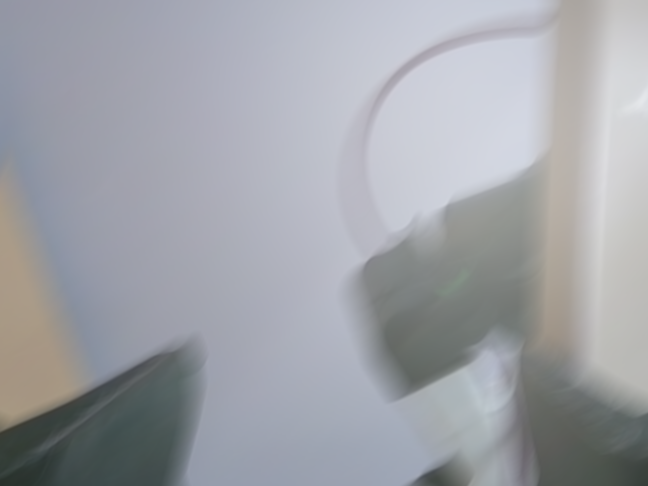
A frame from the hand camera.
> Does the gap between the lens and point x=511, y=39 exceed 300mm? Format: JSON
{"result": true}
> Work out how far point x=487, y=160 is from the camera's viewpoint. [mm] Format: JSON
{"result_mm": 820}
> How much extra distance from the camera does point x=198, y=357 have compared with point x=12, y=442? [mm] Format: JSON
{"result_mm": 739}
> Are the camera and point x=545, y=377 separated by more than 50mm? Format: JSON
{"result": true}
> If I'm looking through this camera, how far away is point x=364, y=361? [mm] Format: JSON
{"result_mm": 851}
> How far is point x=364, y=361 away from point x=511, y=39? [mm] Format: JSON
{"result_mm": 453}
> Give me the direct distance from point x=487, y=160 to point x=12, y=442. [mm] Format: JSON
{"result_mm": 783}
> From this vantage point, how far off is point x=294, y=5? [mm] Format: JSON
{"result_mm": 769}
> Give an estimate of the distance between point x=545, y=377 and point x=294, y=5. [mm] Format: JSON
{"result_mm": 724}
